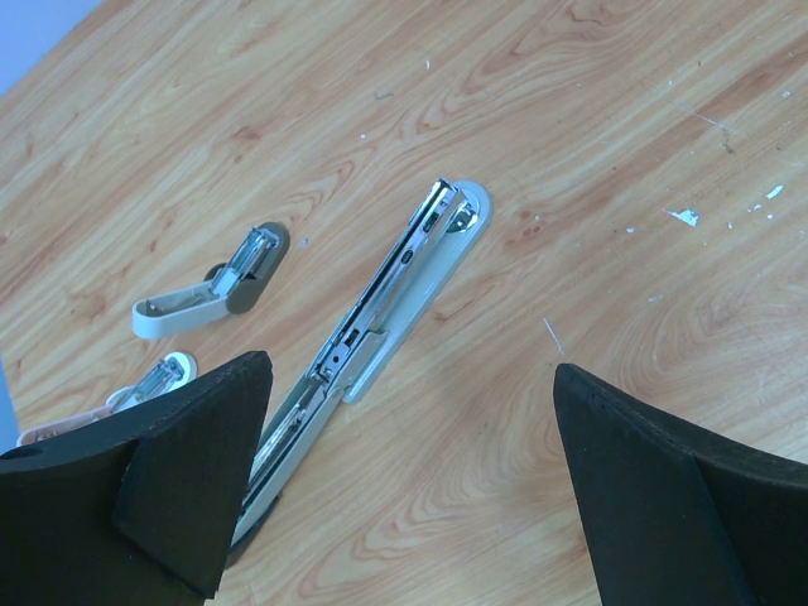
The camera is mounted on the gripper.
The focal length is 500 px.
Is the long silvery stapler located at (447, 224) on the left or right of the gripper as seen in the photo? right
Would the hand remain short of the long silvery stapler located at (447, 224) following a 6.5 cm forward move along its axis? yes
